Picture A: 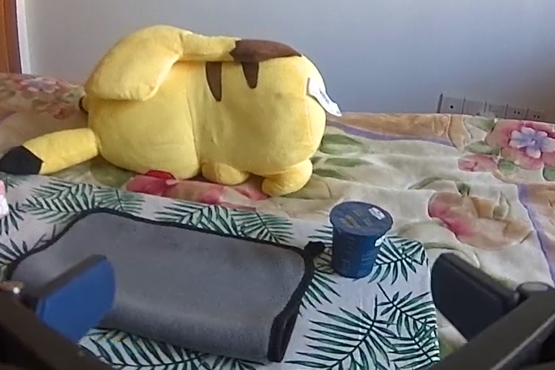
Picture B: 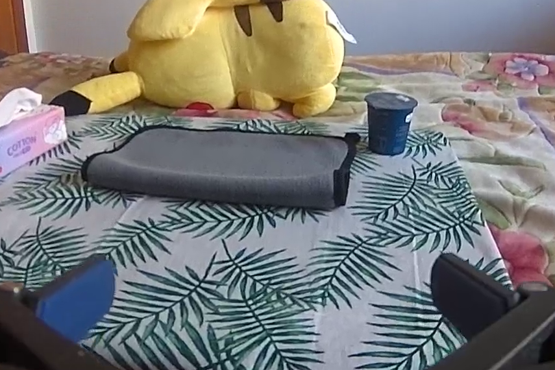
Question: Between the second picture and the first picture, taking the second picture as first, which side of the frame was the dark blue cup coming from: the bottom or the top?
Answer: The top.

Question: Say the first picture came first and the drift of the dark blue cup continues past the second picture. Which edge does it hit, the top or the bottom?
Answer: The top.

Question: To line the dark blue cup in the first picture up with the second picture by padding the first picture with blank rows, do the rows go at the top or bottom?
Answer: Bottom.

